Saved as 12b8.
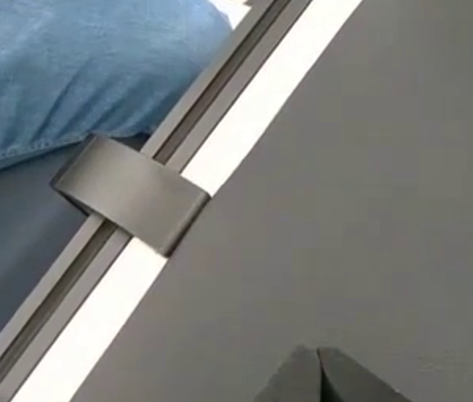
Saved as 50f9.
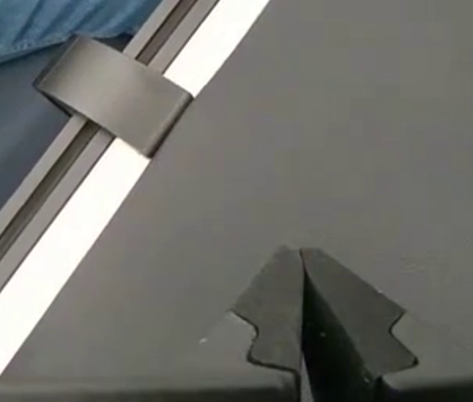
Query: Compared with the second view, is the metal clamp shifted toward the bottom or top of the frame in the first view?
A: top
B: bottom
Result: B
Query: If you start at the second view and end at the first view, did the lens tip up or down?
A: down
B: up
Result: B
